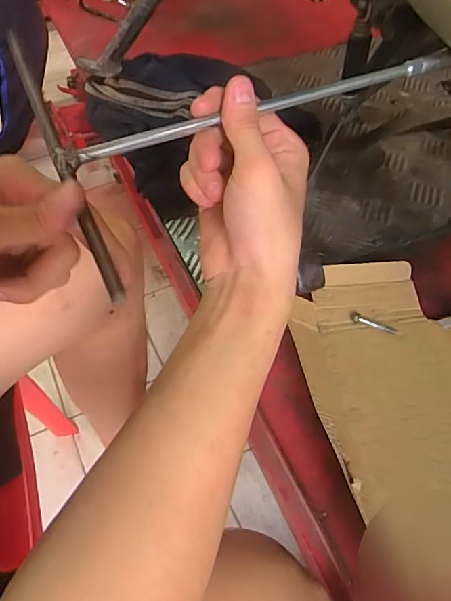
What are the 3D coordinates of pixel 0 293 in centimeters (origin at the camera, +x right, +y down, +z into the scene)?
(-10.8, -0.3, 22.5)

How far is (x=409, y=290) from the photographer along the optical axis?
0.454m

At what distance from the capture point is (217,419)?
236mm

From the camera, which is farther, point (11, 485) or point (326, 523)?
point (11, 485)

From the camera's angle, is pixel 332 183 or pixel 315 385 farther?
pixel 332 183

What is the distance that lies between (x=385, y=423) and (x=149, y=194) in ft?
1.090

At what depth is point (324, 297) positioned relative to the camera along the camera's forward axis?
1.458 feet

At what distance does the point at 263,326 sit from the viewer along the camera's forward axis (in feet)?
0.838

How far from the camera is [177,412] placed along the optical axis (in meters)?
0.241

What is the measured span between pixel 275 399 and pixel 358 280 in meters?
0.141

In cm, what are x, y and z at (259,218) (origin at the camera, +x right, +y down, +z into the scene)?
(1.8, -4.4, 24.9)

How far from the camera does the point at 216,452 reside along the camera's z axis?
0.755ft

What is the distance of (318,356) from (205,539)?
213 mm

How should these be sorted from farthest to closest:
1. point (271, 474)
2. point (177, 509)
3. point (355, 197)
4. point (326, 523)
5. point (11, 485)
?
1. point (271, 474)
2. point (355, 197)
3. point (11, 485)
4. point (326, 523)
5. point (177, 509)

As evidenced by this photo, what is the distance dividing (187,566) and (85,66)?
477 mm

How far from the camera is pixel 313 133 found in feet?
1.932

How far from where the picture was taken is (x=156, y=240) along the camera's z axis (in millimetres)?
1029

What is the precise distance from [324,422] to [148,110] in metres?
0.424

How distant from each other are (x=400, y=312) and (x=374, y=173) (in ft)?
0.674

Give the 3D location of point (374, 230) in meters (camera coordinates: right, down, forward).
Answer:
(0.163, -0.077, 0.511)

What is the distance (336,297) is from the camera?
1.462 feet

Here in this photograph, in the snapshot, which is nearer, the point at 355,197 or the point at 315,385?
the point at 315,385

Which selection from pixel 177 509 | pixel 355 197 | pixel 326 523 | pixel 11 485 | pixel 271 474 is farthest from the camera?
pixel 271 474
